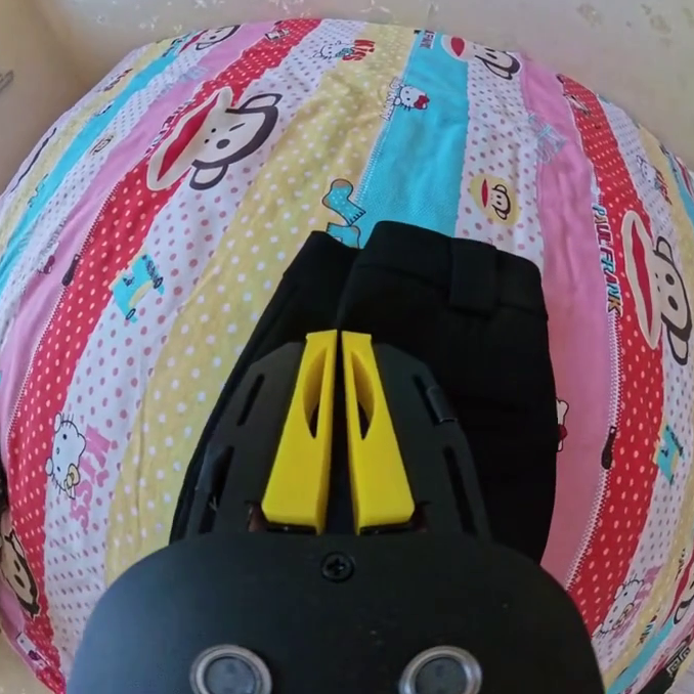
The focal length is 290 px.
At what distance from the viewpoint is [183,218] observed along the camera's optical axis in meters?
0.21

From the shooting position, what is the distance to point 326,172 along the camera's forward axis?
0.729 ft

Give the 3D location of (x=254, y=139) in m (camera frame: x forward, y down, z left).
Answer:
(0.233, -0.207, 0.091)

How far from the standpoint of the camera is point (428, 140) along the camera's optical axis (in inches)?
9.35

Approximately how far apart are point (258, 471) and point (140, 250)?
24.8 cm

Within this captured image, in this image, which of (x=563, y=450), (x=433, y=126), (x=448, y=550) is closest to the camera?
(x=448, y=550)

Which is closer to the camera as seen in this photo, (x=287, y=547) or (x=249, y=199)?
(x=287, y=547)

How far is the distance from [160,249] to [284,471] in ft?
0.76

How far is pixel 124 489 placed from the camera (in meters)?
0.16

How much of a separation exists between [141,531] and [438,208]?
0.35 meters

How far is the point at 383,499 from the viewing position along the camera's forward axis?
0.06m

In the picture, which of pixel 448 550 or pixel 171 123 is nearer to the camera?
pixel 448 550

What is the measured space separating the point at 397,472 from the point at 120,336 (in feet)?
0.77

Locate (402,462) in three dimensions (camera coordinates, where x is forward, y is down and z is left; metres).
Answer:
(0.070, 0.030, -0.015)

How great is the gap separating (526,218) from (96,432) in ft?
1.37

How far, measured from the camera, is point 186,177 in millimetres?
227

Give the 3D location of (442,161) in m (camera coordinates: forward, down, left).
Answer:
(0.232, -0.176, -0.093)

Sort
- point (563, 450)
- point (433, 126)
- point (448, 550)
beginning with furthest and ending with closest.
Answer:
1. point (433, 126)
2. point (563, 450)
3. point (448, 550)

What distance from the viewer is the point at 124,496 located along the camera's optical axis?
0.520 feet

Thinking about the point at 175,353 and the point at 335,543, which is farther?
the point at 175,353

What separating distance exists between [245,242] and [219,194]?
0.06 meters

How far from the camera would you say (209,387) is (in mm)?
180

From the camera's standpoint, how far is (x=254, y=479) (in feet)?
0.21
